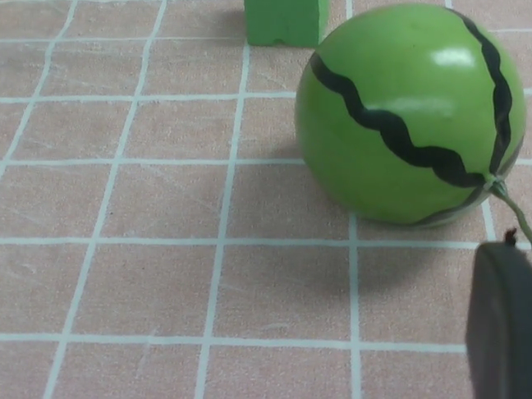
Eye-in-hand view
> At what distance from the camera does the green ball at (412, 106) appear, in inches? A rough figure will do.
9
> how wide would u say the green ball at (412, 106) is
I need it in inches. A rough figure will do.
3
